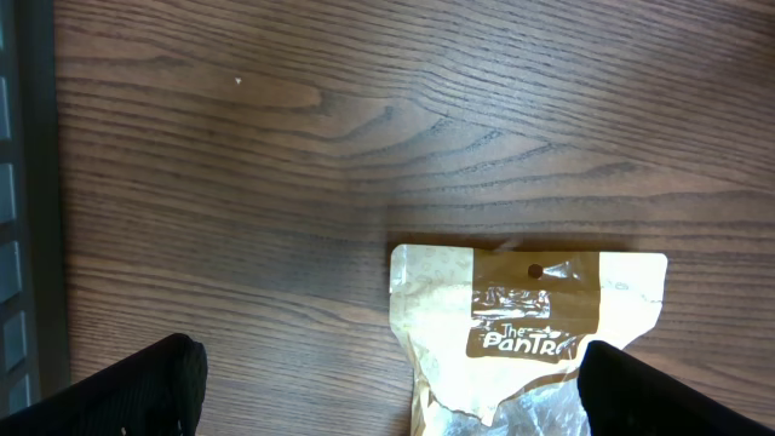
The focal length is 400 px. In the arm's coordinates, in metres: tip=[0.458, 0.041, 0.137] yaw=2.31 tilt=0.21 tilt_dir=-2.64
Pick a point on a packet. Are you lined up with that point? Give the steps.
Packet: at (499, 314)
Going straight down, the gripper lands at: (375, 216)
Error right in the image ~ 0.068 m
Error up in the image ~ -0.049 m
Image right, in the arm's axes = (cos(yaw), sin(yaw)) = (cos(2.31), sin(2.31)) = (-0.674, 0.739)
Image up, in the arm's axes = (-sin(yaw), cos(yaw)) = (-0.739, -0.674)
Move = error right * image right + error up * image up = 0.068 * (-0.674, 0.739) + (-0.049) * (-0.739, -0.674) = (-0.010, 0.083) m
New position = tip + move = (0.458, 0.041) + (-0.010, 0.083) = (0.448, 0.124) m
Length of the move = sqrt((-0.010)**2 + 0.083**2) = 0.084 m
Lined up (within 0.02 m)? 0.084 >= 0.02, so no
